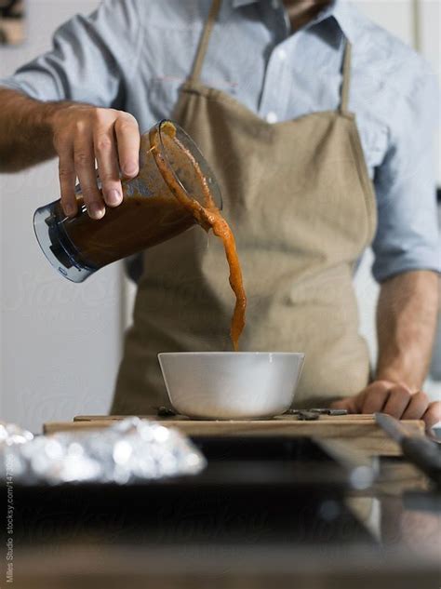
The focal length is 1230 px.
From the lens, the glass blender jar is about 1.30 m away.
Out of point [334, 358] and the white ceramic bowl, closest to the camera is the white ceramic bowl.
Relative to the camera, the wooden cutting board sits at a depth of 1.21 m.
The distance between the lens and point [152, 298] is 1.79 m.
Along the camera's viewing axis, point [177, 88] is 1.90 m out.
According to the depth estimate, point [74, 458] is 0.94 m from the camera.
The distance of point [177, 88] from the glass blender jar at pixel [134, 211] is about 0.65 m.
